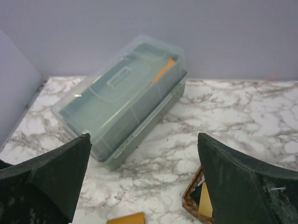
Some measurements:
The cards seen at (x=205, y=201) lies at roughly 49.6 cm from the camera.
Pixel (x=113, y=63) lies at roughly 59.9 cm from the camera.
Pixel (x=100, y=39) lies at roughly 70.9 cm from the camera.
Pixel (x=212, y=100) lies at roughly 69.7 cm from the camera.
